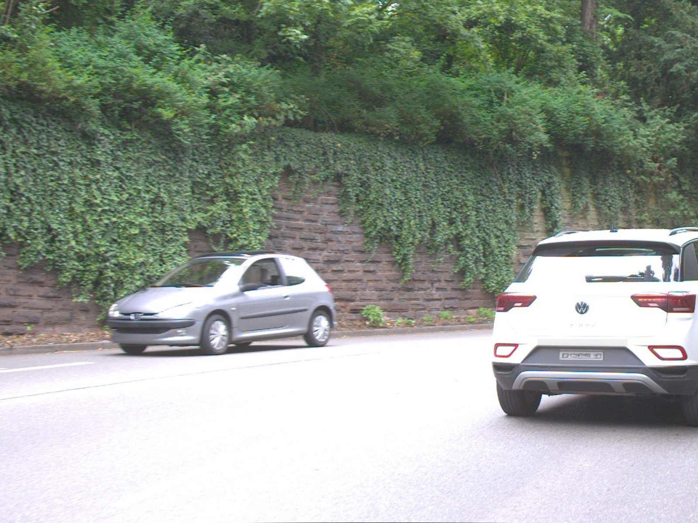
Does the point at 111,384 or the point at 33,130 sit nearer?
the point at 111,384

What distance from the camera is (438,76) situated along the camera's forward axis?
32330mm

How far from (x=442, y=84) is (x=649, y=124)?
666 cm

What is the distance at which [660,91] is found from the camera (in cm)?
3832

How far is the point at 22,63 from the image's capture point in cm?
2216

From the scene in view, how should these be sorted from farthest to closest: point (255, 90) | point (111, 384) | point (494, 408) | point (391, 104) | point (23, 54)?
1. point (391, 104)
2. point (255, 90)
3. point (23, 54)
4. point (111, 384)
5. point (494, 408)

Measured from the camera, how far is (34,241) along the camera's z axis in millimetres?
22829

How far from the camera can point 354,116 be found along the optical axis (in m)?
29.6

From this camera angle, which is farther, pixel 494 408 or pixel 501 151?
pixel 501 151

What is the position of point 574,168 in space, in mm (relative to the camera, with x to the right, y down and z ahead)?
(5141, -2117, 33997)

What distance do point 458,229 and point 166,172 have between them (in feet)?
25.6

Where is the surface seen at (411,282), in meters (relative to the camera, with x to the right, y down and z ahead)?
(1.23, 0.42, 29.59)

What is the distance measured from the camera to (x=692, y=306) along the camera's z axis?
1106 cm

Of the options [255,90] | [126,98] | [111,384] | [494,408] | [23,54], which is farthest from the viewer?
[255,90]

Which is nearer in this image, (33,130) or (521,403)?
(521,403)

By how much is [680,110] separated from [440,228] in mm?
9687

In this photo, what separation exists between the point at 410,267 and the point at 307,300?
8.26 metres

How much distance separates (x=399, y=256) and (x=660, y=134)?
9.69m

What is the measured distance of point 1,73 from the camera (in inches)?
854

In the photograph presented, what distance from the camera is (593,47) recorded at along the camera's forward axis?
36.1m

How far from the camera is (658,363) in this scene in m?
10.7

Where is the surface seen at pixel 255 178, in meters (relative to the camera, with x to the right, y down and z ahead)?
(-1.65, -1.45, 26.49)

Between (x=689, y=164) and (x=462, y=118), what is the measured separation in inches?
336
